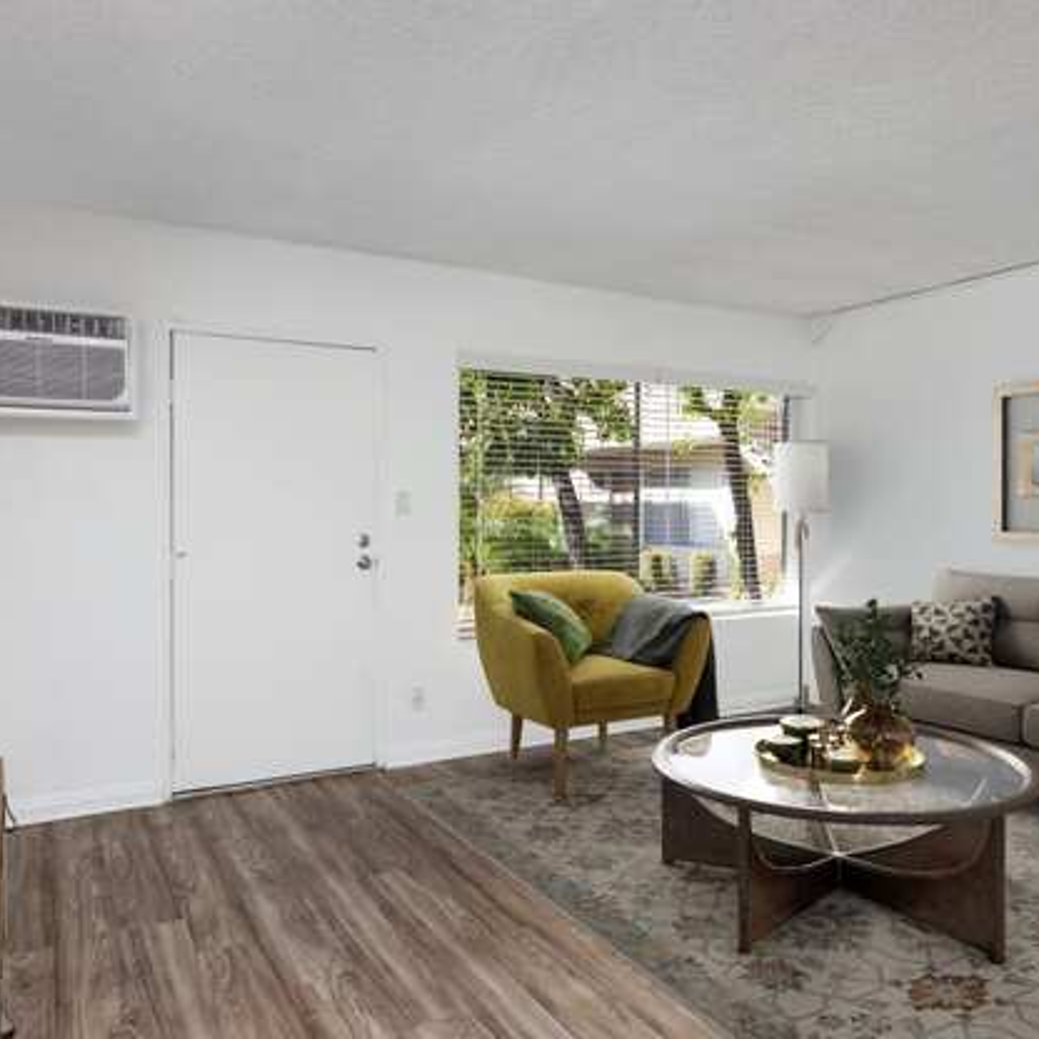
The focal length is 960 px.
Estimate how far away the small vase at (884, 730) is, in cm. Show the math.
Edge pixels: (880, 699), (880, 773)
Actual size ~ 22.0 cm
Apparent size = 773 - 699 = 74 px
Depth = focal length * actual size / apparent size = 960 * 22.0 / 74 = 285.4 cm
